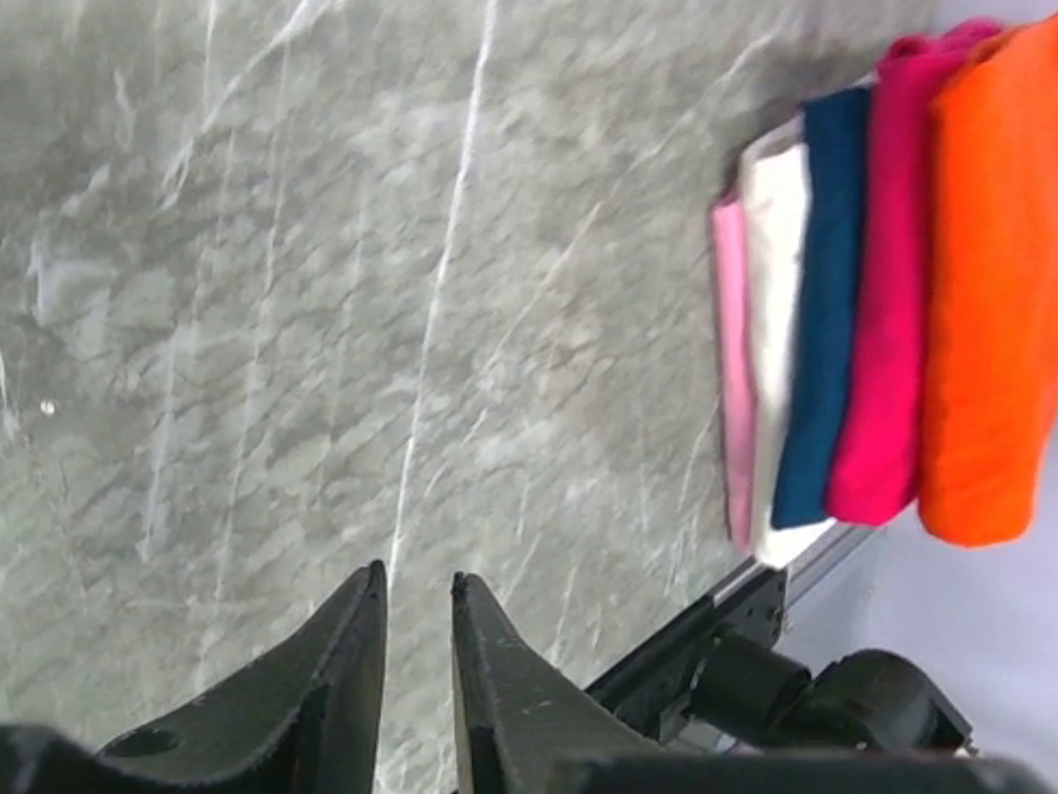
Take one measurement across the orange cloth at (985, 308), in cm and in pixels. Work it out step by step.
True size ≈ 24.7 cm
Edge pixels: (942, 538), (1040, 22)
Apparent size = sqrt((1040 - 942)^2 + (538 - 22)^2) = 525 px
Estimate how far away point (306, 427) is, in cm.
30.3
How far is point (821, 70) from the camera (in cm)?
46.4
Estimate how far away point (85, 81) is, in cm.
22.2
